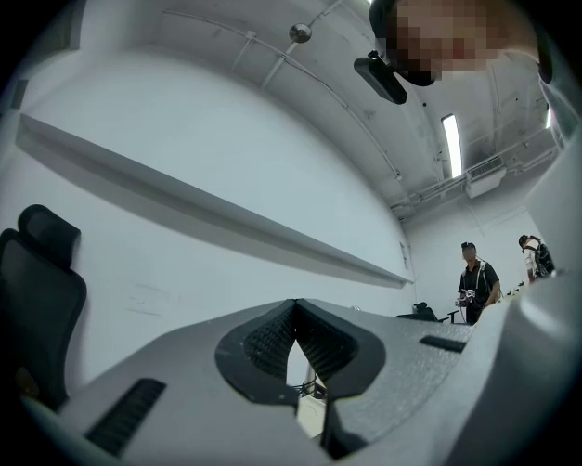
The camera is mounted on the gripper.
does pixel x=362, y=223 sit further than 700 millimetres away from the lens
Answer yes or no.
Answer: yes
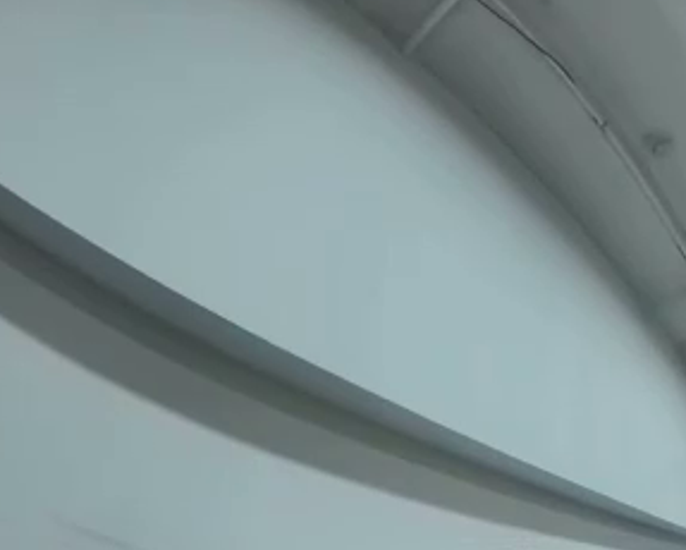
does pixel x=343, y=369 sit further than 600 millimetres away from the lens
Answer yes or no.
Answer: yes
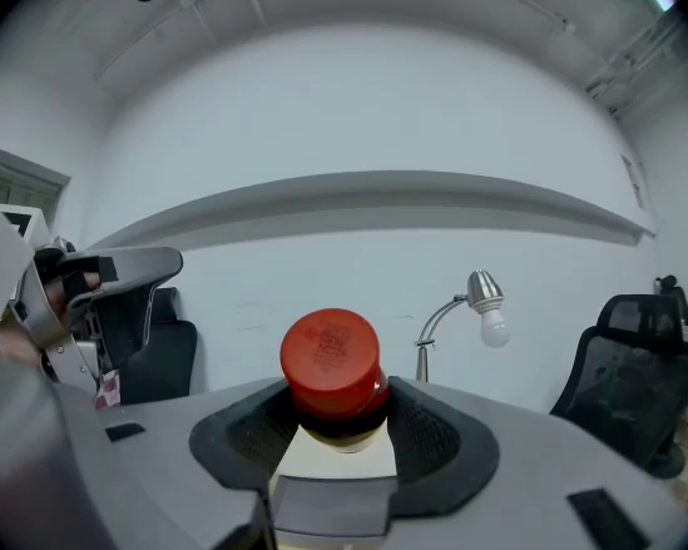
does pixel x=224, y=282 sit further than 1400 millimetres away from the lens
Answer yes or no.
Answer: no
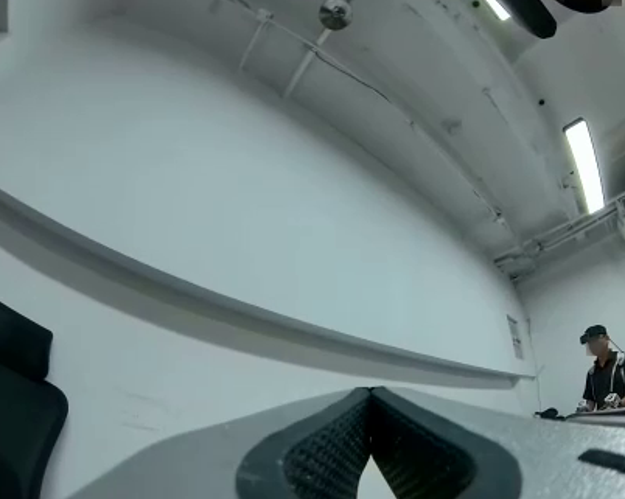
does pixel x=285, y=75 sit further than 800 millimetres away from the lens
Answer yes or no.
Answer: yes
